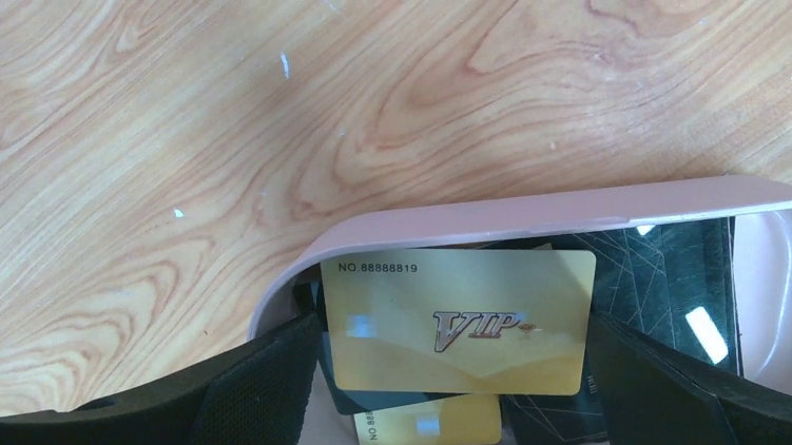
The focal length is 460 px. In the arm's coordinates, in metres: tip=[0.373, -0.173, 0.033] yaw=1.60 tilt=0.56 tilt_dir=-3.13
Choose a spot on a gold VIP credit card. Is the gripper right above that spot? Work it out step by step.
Gold VIP credit card: pixel (448, 422)
Spot straight below the gripper: (453, 314)
Gap right in the image ≈ 0.000 m
Gap up in the image ≈ -0.046 m
Image right, in the arm's axes = (cos(yaw), sin(yaw)) = (cos(1.60), sin(1.60)) = (-0.029, 1.000)
Image up, in the arm's axes = (-sin(yaw), cos(yaw)) = (-1.000, -0.029)
Move = gap right * image right + gap up * image up = 0.000 * (-0.029, 1.000) + (-0.046) * (-1.000, -0.029) = (0.046, 0.001) m
New position = tip + move = (0.373, -0.173) + (0.046, 0.001) = (0.419, -0.172) m
Length of the move = sqrt(0.046^2 + 0.001^2) = 0.046 m
Lined up (within 0.02 m)? 0.046 >= 0.02, so no
